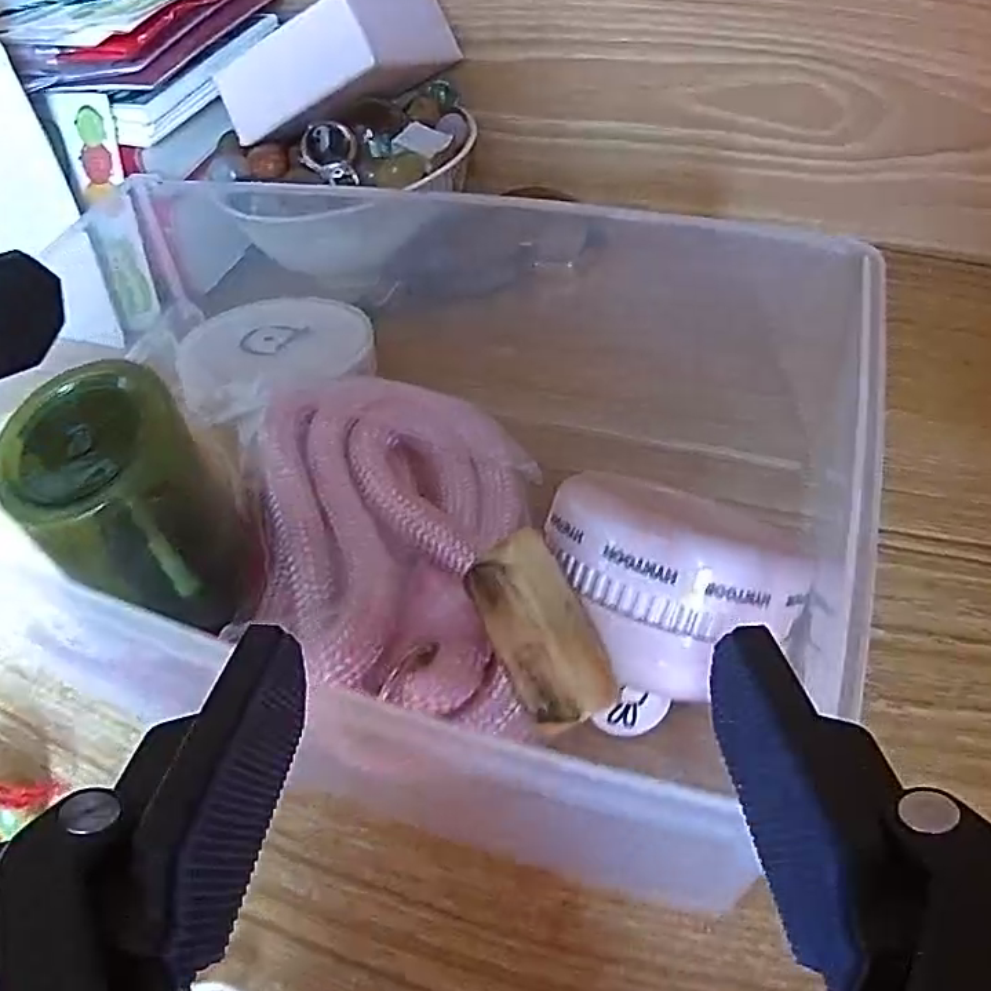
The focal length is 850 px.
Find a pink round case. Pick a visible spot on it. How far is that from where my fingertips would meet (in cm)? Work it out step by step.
Where the fingertips would meet: at (509, 670), depth ~ 12.9 cm
Pink round case: at (682, 575), depth ~ 16.0 cm
Forward = object depth - fingertip depth = 16.0 - 12.9 = 3.1 cm
Right of the fingertips ~ 3.3 cm
Down from the fingertips ~ -1.0 cm
Distance = sqrt(forward**2 + right**2 + down**2) = sqrt(3.1**2 + 3.3**2 + (-1.0)**2) = 4.6 cm
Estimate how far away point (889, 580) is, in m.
0.221
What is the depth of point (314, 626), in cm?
17.7
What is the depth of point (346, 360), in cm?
25.2
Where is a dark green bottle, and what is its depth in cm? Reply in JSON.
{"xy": [110, 492], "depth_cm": 14.1}
